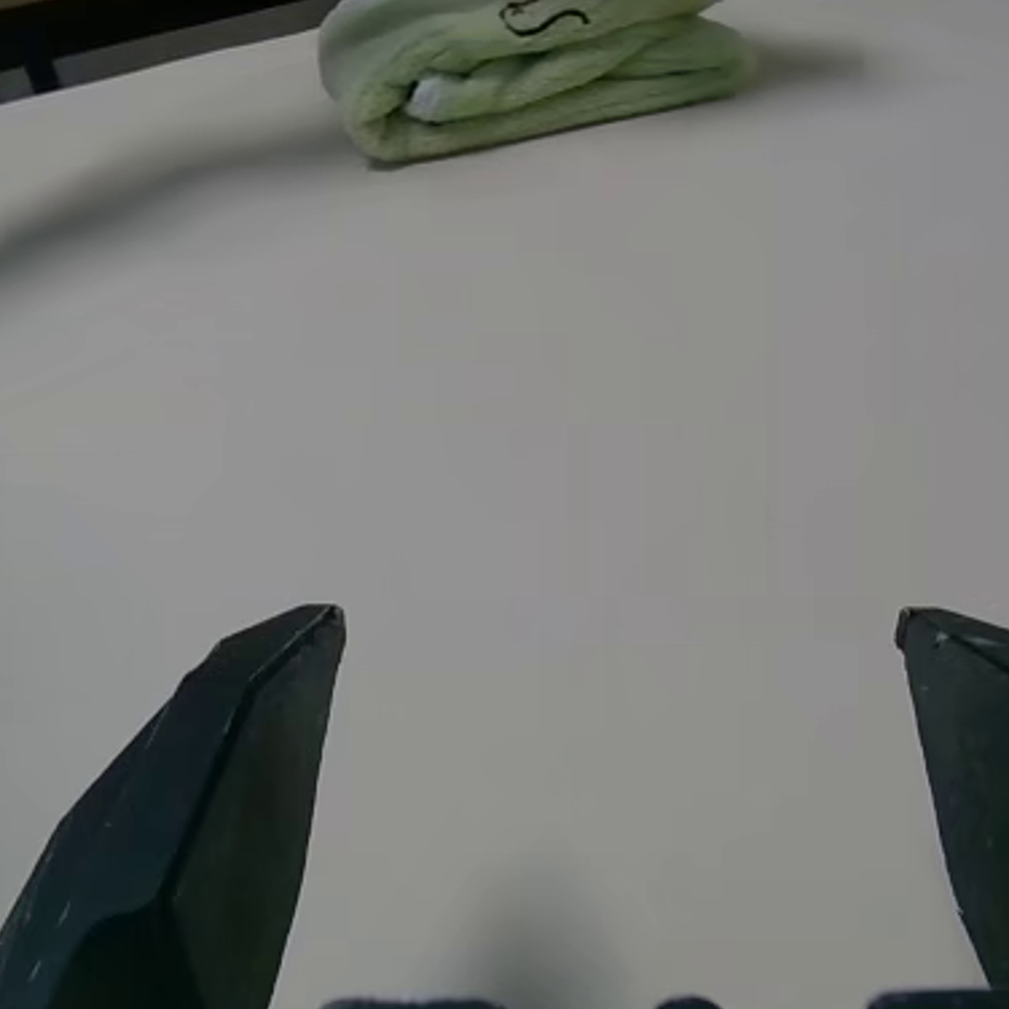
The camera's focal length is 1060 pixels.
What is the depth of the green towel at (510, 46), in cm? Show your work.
True size ≈ 16.0 cm
Opposite edges: (326, 85), (709, 5)
Size in pixels = √((709 − 326)² + (85 − 5)²) = 391 px
Distance from the camera = focal length × true size / size in pixels = 1060 × 16.0 / 391 = 43.4 cm
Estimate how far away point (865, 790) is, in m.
0.168
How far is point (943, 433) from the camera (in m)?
0.239
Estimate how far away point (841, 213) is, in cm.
34.0
